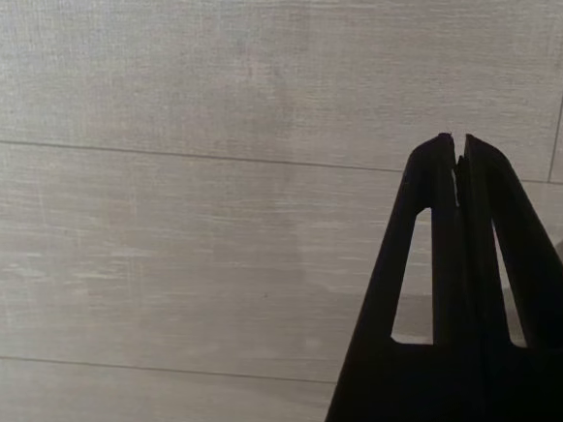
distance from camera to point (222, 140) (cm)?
46.9 cm.
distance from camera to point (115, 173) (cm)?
49.8 cm.
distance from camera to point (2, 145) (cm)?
50.7 cm.
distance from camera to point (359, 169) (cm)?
45.8 cm.
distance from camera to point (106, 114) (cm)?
48.0 cm.
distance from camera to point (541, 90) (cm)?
40.7 cm.
